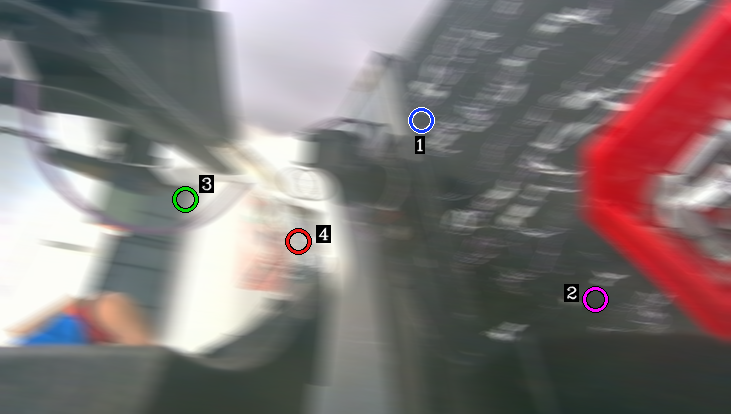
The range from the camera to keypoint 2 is 0.279 meters.
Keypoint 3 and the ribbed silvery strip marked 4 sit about 2.416 meters from each other.
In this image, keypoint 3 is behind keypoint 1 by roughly 1.766 meters.
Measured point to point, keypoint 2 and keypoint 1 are 0.356 meters apart.
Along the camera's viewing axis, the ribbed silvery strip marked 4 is 0.172 meters out.
